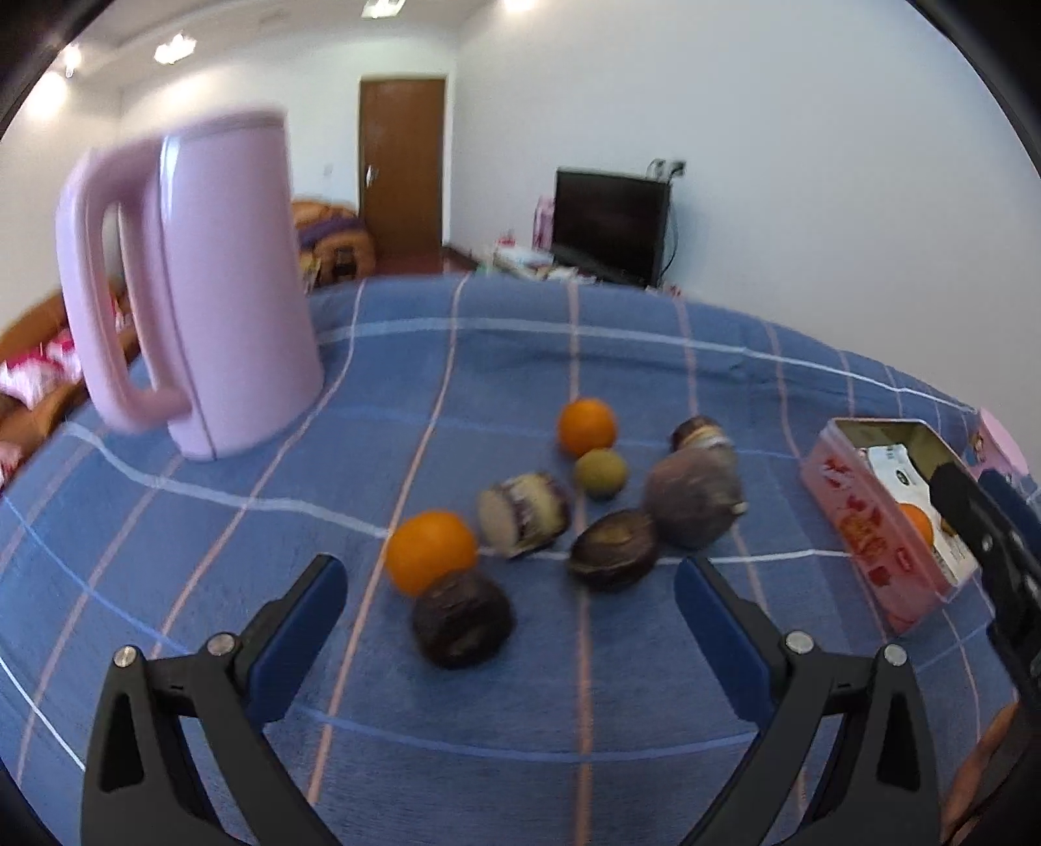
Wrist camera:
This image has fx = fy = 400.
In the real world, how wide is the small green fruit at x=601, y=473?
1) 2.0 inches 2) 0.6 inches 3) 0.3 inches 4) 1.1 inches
4)
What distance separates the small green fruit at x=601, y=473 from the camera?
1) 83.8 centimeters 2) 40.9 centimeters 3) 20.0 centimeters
3)
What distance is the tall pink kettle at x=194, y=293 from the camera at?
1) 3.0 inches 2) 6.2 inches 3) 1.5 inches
2)
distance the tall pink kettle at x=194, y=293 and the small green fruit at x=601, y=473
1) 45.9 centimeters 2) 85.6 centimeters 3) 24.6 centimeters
3)
